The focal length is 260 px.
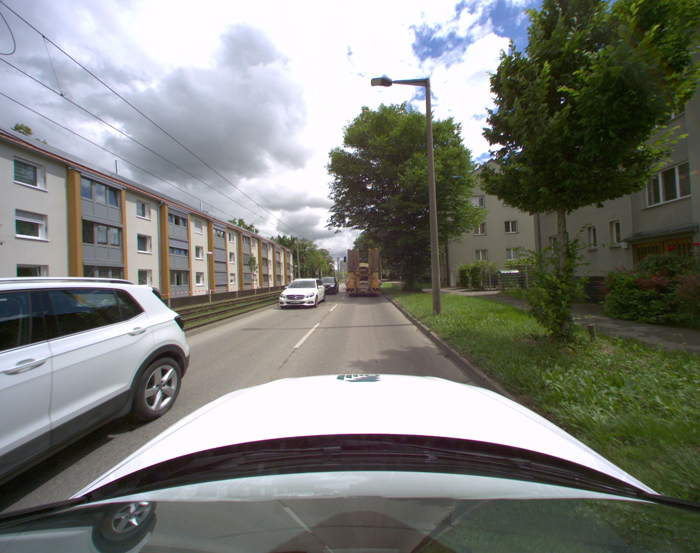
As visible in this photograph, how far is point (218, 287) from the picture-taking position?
2950 cm

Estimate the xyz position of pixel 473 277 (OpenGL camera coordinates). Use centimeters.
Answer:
(882, -16, -1942)

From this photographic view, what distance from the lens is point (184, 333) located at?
3.40 meters

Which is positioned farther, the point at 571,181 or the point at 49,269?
the point at 49,269

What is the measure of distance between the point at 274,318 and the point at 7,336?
824cm

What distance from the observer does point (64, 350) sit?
6.73 ft

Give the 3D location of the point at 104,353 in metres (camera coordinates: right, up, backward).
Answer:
(-2.21, -0.68, -2.31)

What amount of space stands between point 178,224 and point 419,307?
80.7 feet

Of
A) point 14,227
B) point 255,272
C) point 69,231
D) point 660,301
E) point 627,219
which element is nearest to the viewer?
point 660,301

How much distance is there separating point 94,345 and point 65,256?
1893 centimetres

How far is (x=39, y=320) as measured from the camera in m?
2.06

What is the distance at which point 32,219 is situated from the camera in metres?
13.5

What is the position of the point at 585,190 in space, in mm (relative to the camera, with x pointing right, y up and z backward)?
(3469, 1257, -3946)

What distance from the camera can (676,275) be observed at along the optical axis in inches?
231

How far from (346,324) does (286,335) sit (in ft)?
6.80

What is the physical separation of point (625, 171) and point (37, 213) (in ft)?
74.0

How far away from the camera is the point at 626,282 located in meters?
7.15

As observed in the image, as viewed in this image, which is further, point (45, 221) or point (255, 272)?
point (255, 272)

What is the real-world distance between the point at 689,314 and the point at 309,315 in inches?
411

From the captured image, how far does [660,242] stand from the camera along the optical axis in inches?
354

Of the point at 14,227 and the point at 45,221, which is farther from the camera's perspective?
the point at 45,221

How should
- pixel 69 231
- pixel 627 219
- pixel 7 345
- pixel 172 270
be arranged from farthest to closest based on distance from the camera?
pixel 172 270 → pixel 69 231 → pixel 627 219 → pixel 7 345

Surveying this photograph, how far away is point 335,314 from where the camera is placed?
35.4ft
